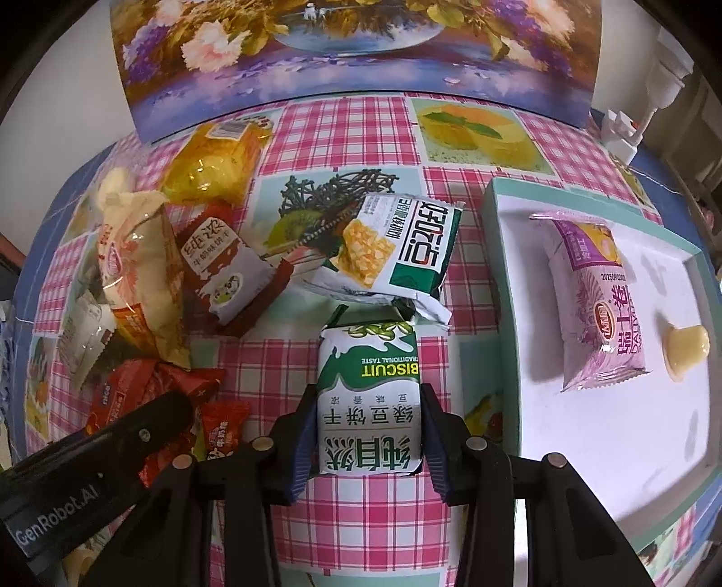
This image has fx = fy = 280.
Input: Let me know the depth of the spot at <572, 305>.
[A] 10.9 cm [B] 3.3 cm [C] 19.7 cm [D] 6.0 cm
Output: A
Input: Distance of the spot at <587, 372> from the lens?
[A] 9.7 cm [B] 21.0 cm [C] 4.5 cm
Output: A
Input: If I'm looking through this camera, how far away is the spot at <259, 504>?
[A] 5.2 cm [B] 7.9 cm [C] 3.5 cm
Output: A
